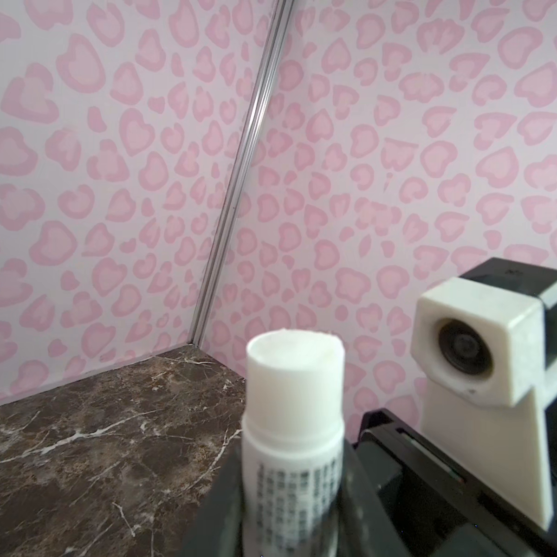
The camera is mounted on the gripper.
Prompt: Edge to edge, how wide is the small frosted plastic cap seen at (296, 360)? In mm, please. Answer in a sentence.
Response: A gripper closing on the small frosted plastic cap seen at (296, 360) needs an opening of about 22 mm.

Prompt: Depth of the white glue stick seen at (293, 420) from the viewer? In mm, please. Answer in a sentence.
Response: Relative to the camera, the white glue stick seen at (293, 420) sits at a depth of 68 mm.

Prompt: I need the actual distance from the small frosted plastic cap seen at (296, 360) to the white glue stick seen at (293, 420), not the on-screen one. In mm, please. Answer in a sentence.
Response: The segment joining the small frosted plastic cap seen at (296, 360) and the white glue stick seen at (293, 420) has a length of 12 mm.

